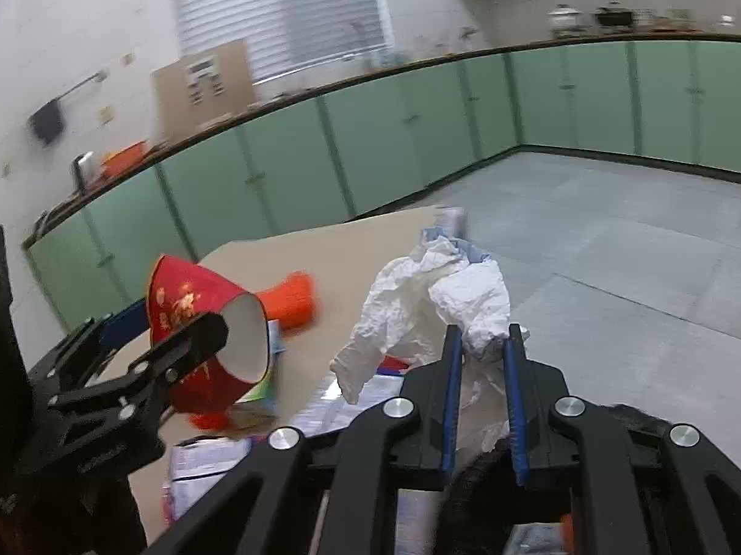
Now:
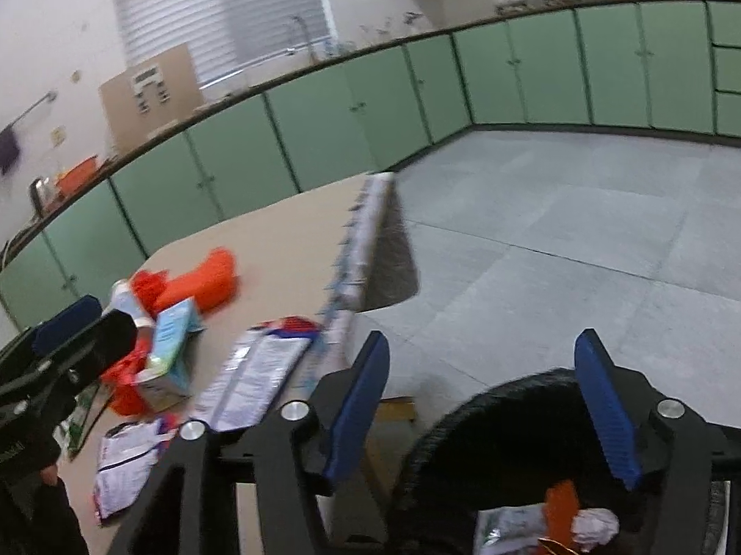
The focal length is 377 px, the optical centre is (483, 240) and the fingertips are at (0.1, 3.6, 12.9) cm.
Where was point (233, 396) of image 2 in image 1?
[332, 425]
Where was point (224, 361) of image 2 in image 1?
[317, 389]
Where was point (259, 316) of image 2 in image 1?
[343, 343]
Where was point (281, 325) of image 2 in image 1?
[378, 362]
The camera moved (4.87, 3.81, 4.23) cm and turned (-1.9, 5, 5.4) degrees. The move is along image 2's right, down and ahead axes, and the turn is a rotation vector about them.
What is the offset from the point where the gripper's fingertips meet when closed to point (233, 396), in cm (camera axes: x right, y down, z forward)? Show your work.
Match in image 1: (332, 425)
Lens distortion: too large to triangulate
Depth by eye ≈ 20.0 cm
Right of the camera ≈ -17.2 cm
Down from the camera ≈ 10.8 cm
From the fingertips = (right, down, depth) - fingertips = (-17.2, 10.8, 20.0) - (0.1, 3.6, 12.9) = (-17.3, 7.2, 7.1) cm
Would the fingertips close on that exact spot? no
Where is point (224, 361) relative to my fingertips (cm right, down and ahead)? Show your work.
Match in image 1: (317, 389)
Lens distortion: too large to triangulate
Depth by eye ≈ 24.7 cm
Right of the camera ≈ -21.5 cm
Down from the camera ≈ 10.1 cm
From the fingertips = (right, down, depth) - fingertips = (-21.5, 10.1, 24.7) - (0.1, 3.6, 12.9) = (-21.6, 6.5, 11.8) cm
Would the fingertips close on that exact spot? no
